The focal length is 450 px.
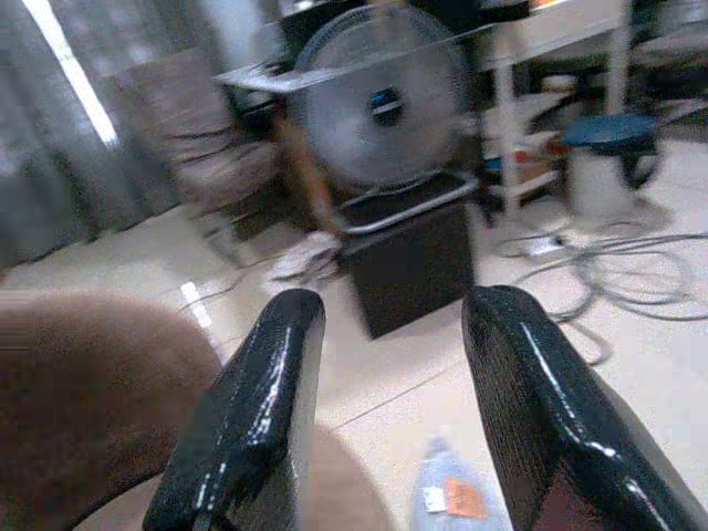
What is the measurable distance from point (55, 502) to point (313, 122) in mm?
870

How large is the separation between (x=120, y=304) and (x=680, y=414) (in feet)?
3.370

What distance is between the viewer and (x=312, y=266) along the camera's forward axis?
154.2 centimetres

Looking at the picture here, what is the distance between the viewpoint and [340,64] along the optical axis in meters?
1.045

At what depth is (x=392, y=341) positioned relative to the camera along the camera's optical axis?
1.243 meters

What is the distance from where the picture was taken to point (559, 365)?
67 mm

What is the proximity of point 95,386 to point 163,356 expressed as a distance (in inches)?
3.44

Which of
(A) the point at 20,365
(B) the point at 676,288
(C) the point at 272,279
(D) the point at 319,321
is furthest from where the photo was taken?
(C) the point at 272,279

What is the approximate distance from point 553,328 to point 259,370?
49 millimetres

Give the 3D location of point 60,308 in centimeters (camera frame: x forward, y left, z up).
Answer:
(59.8, 39.5, -5.7)

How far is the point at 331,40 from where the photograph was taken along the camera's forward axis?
102.7cm

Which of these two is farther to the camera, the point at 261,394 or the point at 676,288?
the point at 676,288

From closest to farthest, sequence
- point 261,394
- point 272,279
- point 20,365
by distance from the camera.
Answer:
point 261,394 → point 20,365 → point 272,279

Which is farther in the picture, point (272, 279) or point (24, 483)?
point (272, 279)

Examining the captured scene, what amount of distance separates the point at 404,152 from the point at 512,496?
1.123m

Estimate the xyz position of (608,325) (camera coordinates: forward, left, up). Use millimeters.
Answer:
(1102, -618, -149)

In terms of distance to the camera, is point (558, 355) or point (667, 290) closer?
point (558, 355)

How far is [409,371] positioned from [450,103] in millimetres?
681

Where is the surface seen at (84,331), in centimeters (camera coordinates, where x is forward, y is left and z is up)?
(58.4, 35.4, -8.6)

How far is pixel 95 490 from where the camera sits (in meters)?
0.605

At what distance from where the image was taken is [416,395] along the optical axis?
3.520 feet

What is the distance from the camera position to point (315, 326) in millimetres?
85

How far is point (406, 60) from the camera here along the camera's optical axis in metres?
1.065
